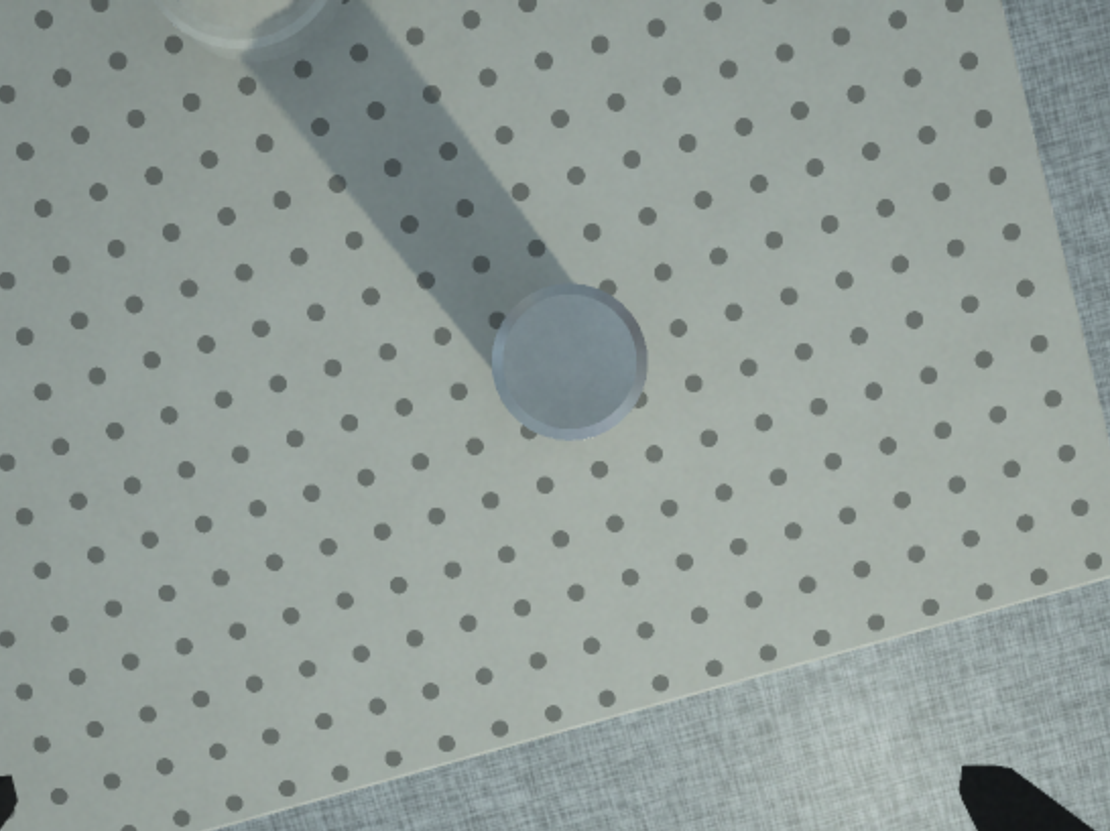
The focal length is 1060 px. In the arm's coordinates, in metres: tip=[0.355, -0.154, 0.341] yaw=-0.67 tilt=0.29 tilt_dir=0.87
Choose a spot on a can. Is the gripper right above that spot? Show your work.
Can: pixel (570, 362)
Where the gripper would land: (547, 489)
Gap right in the picture ≈ 0.011 m
Gap up in the picture ≈ 0.054 m
Picture right, in the arm's axes = (cos(yaw), sin(yaw)) = (cos(-0.67), sin(-0.67)) = (0.784, -0.621)
Picture up, in the arm's axes = (-sin(yaw), cos(yaw)) = (0.621, 0.784)
Move = gap right × picture right + gap up × picture up = 0.011 × (0.784, -0.621) + 0.054 × (0.621, 0.784) = (0.042, 0.036) m
Goal = tip + move = (0.355, -0.154) + (0.042, 0.036) = (0.397, -0.118) m
Distance to move = √(0.042² + 0.036²) = 0.055 m
Lined up (within 0.02 m)? 0.055 ≥ 0.02, so no
